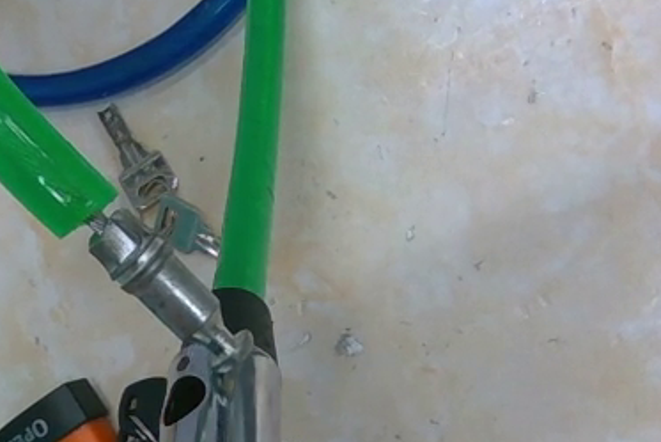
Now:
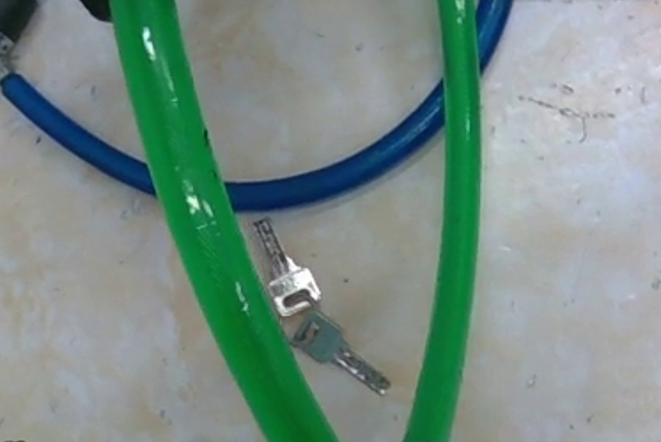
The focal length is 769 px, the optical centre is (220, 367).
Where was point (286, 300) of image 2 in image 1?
[141, 190]
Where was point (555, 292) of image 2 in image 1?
[423, 127]
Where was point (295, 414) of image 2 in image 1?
moved
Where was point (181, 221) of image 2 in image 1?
moved
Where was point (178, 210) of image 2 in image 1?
moved
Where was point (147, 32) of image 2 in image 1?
moved
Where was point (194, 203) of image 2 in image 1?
moved
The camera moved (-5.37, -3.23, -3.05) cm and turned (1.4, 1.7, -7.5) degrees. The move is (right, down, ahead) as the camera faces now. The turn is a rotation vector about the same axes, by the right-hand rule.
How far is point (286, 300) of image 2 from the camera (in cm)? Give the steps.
Match in image 1: (141, 190)
Lens distortion: small
Corrected for the turn = (141, 190) rotated by (-1.4, -1.7, 7.5) degrees = (141, 199)
Parallax in x = 141 - 286 = -145 px
Pixels from centre = 141 - 220 = -79 px
Depth = (focal length · move right - pixels from centre · move ahead) / parallax = (769 · (-5.37) - (-79) · (-3.05)) / (-145) = (-4129.53 - 240.95) / (-145) = -4370.48 / (-145) = 30.1 cm
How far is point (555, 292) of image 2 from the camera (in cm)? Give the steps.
Match in image 1: (423, 127)
Lens distortion: small
Corrected for the turn = (423, 127) rotated by (-1.4, -1.7, 7.5) degrees = (425, 176)
Parallax in x = 425 - 555 = -130 px
Pixels from centre = 425 - 220 = 205 px
Depth = (focal length · move right - pixels from centre · move ahead) / parallax = (769 · (-5.37) - 205 · (-3.05)) / (-130) = (-4129.53 - (-625.25)) / (-130) = -3504.28 / (-130) = 27.0 cm
